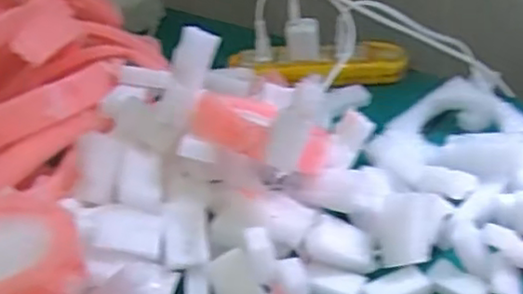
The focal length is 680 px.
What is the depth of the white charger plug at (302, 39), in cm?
69.0
